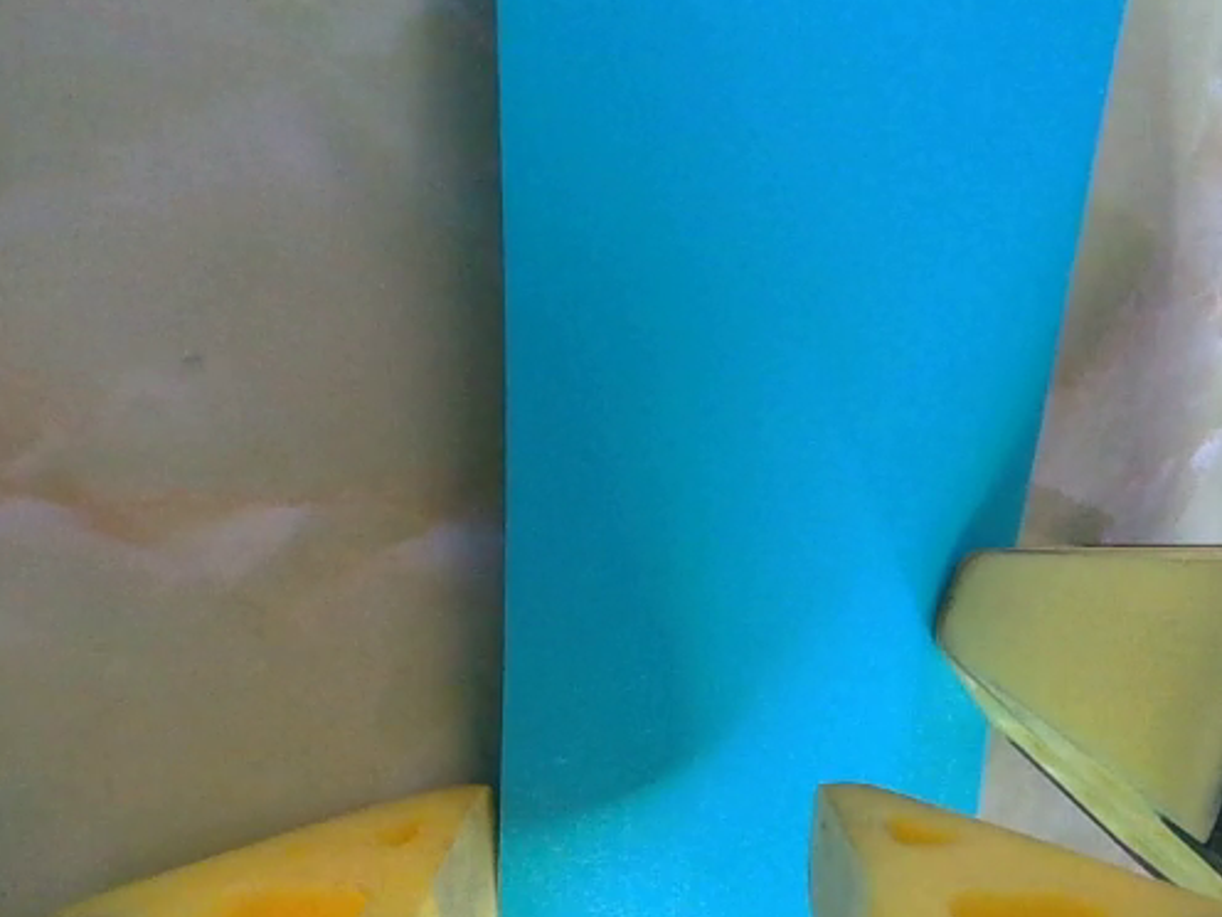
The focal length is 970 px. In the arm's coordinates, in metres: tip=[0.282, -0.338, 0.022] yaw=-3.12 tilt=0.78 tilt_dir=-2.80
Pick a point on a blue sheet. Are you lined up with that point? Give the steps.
Blue sheet: pixel (801, 104)
Going straight down, the gripper lands at: (599, 737)
Error right in the image ≈ 0.024 m
Error up in the image ≈ 0.063 m
Image right, in the arm's axes = (cos(yaw), sin(yaw)) = (cos(-3.12), sin(-3.12)) = (-1.000, -0.022)
Image up, in the arm's axes = (-sin(yaw), cos(yaw)) = (0.022, -1.000)
Move = error right × image right + error up × image up = 0.024 × (-1.000, -0.022) + 0.063 × (0.022, -1.000) = (-0.023, -0.064) m
New position = tip + move = (0.282, -0.338) + (-0.023, -0.064) = (0.259, -0.402) m
Length of the move = √((-0.023)² + (-0.064)²) = 0.068 m
Lined up (within 0.02 m)? 0.068 ≥ 0.02, so no
